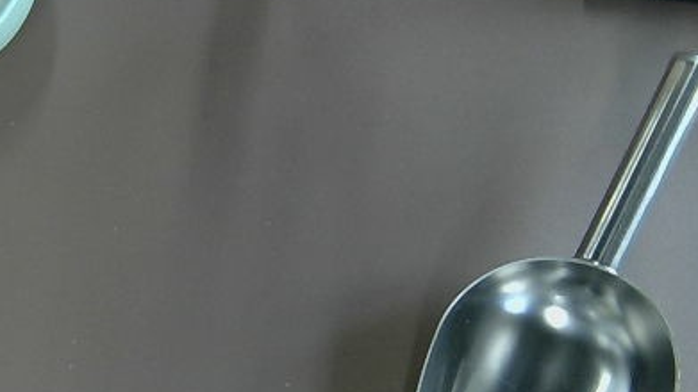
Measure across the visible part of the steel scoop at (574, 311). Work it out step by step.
True span ≈ 7.9 cm
Edge pixels: (502, 267), (677, 374)
Apparent span = √((677 - 502)² + (374 - 267)²) = 205 px
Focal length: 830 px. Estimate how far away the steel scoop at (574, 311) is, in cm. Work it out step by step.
Depth = focal length · true span / apparent span = 830 · 7.9 / 205 = 32.0 cm
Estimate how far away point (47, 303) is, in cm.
40.5
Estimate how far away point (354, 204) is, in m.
0.395
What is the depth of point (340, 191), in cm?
39.7
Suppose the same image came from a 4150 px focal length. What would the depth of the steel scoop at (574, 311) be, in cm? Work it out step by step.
Depth = focal length · true span / apparent span = 4150 · 7.9 / 205 = 159.9 cm
